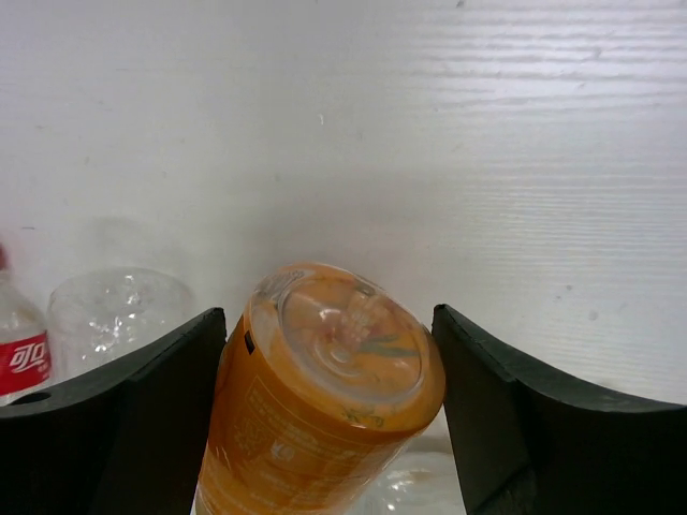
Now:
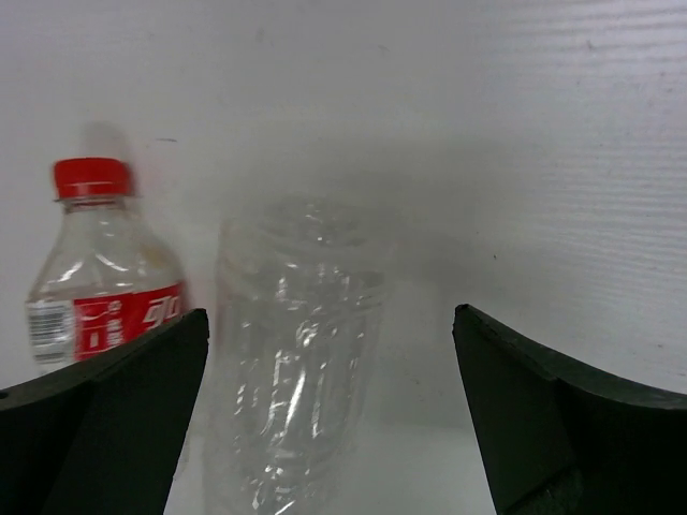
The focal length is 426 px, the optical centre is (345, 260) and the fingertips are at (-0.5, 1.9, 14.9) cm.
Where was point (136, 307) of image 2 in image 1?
[4, 354]
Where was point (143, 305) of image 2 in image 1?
[9, 352]
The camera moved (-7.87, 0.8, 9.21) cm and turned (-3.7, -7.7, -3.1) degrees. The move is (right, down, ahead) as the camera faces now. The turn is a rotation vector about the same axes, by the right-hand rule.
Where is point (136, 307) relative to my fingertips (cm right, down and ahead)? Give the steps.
Match in image 1: (4, 354)
Lens distortion: too large to triangulate
Depth ~ 18.9 cm
Right of the camera = (x - centre x) * depth / focal length = (136 - 345) * 18.9 / 426 = -9.3 cm
Down from the camera = (y - centre y) * depth / focal length = (307 - 260) * 18.9 / 426 = 2.1 cm
Offset = (right, down, depth) - fingertips = (-9.3, 2.1, 18.9) - (-0.5, 1.9, 14.9) = (-8.8, 0.2, 4.0) cm
Between the fingers? no
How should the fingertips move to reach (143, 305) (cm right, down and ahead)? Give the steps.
Match in image 1: (9, 352)
Lens distortion: too large to triangulate
Depth ~ 19.0 cm
Right of the camera = (x - centre x) * depth / focal length = (143 - 345) * 19.0 / 426 = -9.0 cm
Down from the camera = (y - centre y) * depth / focal length = (305 - 260) * 19.0 / 426 = 2.0 cm
Offset = (right, down, depth) - fingertips = (-9.0, 2.0, 19.0) - (-0.5, 1.9, 14.9) = (-8.5, 0.1, 4.1) cm
Between the fingers? no
